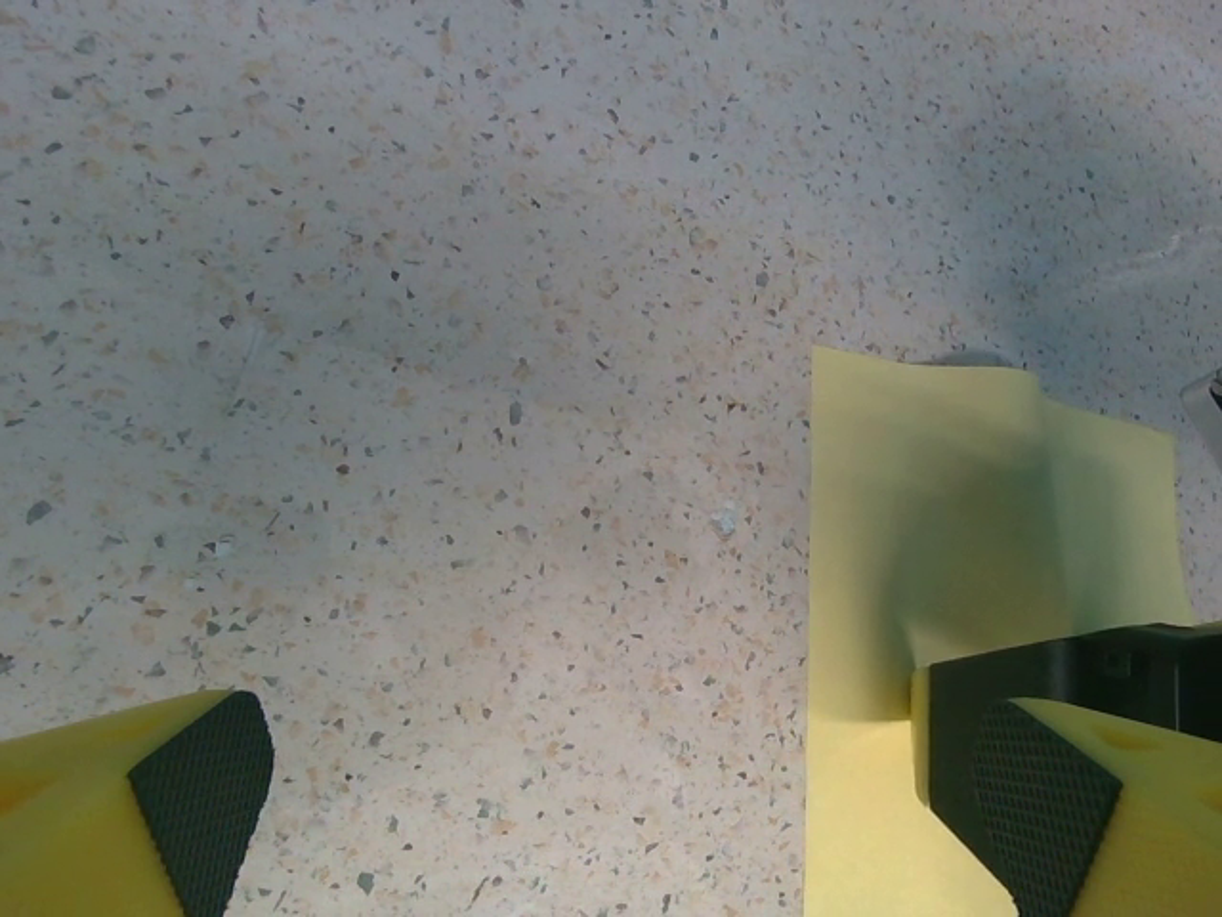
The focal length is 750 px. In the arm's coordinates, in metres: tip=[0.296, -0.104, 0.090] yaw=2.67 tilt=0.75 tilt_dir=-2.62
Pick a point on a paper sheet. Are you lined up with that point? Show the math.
Paper sheet: at (990, 516)
Spot straight below the gripper: (456, 655)
Error right in the picture ~ 0.175 m
Error up in the picture ~ 0.036 m
Picture right, in the arm's axes = (cos(yaw), sin(yaw)) = (cos(2.67), sin(2.67)) = (-0.891, 0.454)
Picture up, in the arm's axes = (-sin(yaw), cos(yaw)) = (-0.454, -0.891)
Move = error right * picture right + error up * picture up = 0.175 * (-0.891, 0.454) + 0.036 * (-0.454, -0.891) = (-0.172, 0.047) m
New position = tip + move = (0.296, -0.104) + (-0.172, 0.047) = (0.124, -0.057) m
Distance to move = sqrt((-0.172)**2 + 0.047**2) = 0.178 m
Lined up (within 0.02 m)? 0.178 >= 0.02, so no
